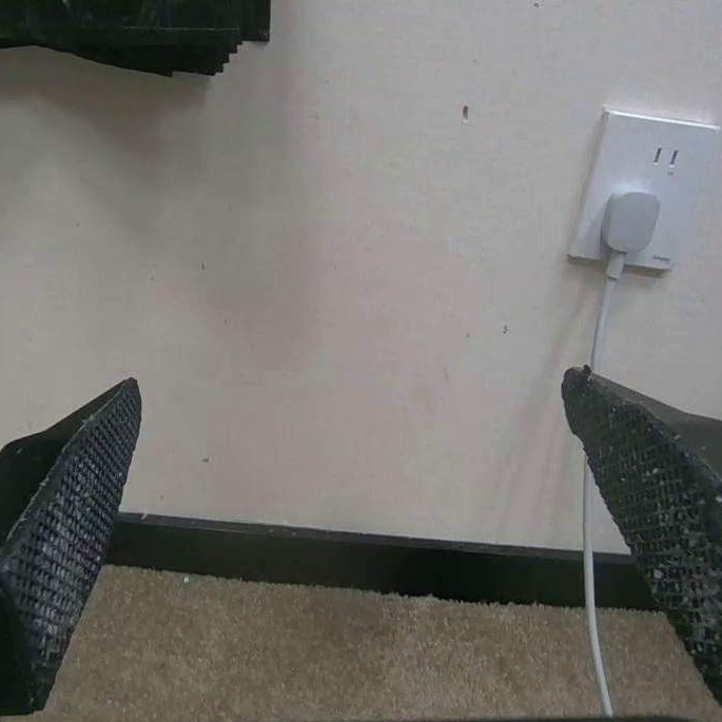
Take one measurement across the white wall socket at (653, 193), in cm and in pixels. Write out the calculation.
True size ~ 8.7 cm
Edge pixels: (590, 177), (696, 204)
Apparent size = sqrt((696 - 590)**2 + (204 - 177)**2) = 109 px
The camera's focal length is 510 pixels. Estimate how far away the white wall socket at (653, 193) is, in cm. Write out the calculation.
Distance from the camera = focal length * true size / apparent size = 510 * 8.7 / 109 = 40.7 cm
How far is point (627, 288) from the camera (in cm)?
42.2
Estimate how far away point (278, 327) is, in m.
0.453
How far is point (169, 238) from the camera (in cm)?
42.7
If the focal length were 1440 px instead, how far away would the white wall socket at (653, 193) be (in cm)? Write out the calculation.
Distance from the camera = focal length * true size / apparent size = 1440 * 8.7 / 109 = 114.9 cm
